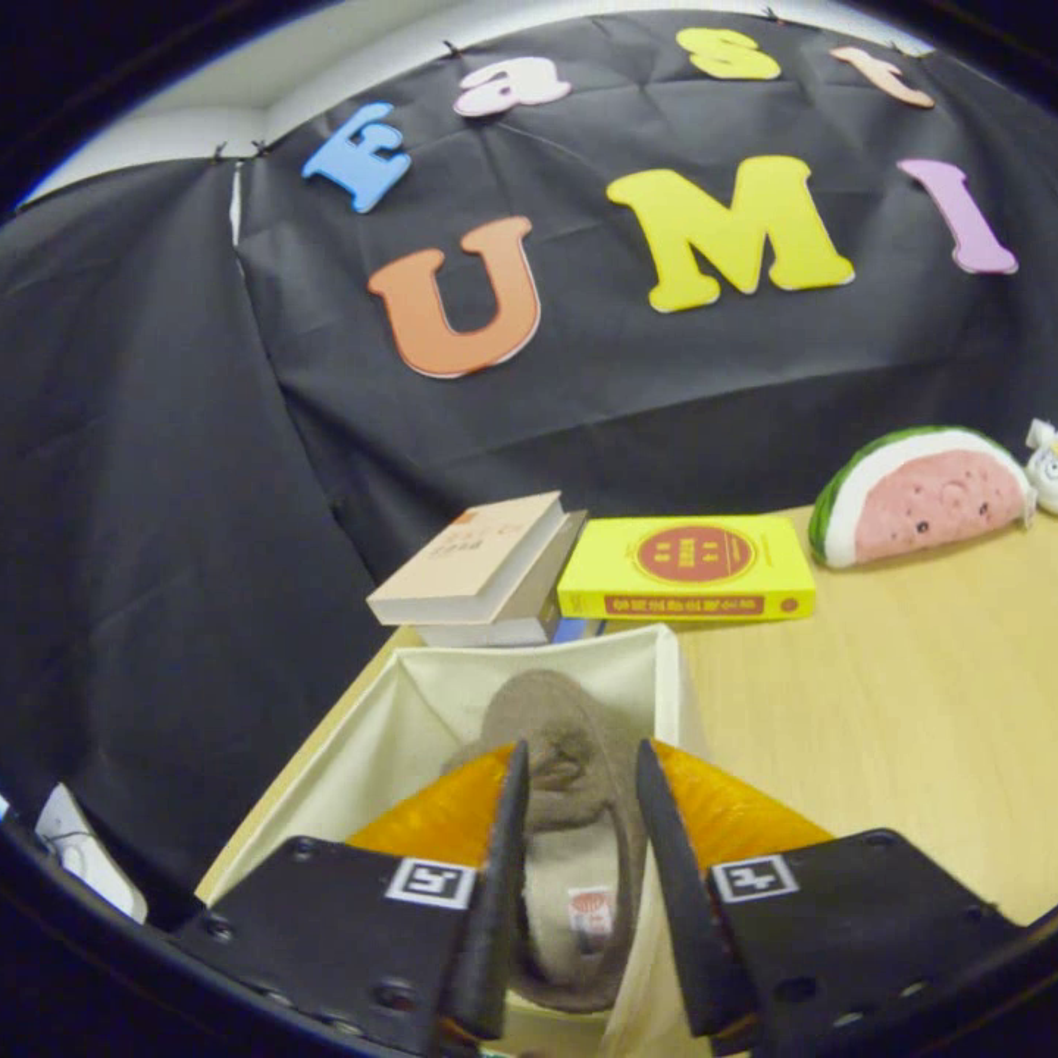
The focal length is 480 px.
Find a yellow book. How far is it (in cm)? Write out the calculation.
Pixel: (707, 567)
Edges: (564, 570), (808, 566)
Size in pixels = sqrt((808 - 564)^2 + (570 - 566)^2) = 244 px
Actual size: about 27.8 cm
Depth = focal length * actual size / size in pixels = 480 * 27.8 / 244 = 54.7 cm
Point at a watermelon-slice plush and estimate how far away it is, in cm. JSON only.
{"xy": [929, 490], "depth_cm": 44.7}
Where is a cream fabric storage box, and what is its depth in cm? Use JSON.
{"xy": [413, 717], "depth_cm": 31.0}
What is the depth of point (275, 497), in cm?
81.4
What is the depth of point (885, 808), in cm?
22.4
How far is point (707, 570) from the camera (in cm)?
50.6
